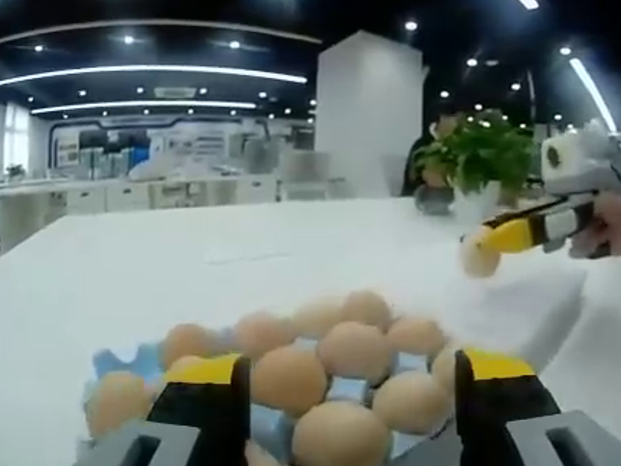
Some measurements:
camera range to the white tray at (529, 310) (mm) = 234
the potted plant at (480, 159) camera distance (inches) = 27.9
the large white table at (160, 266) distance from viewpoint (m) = 0.438
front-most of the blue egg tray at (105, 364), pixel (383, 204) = blue egg tray at (105, 364)
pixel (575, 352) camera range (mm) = 182
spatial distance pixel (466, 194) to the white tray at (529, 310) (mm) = 621
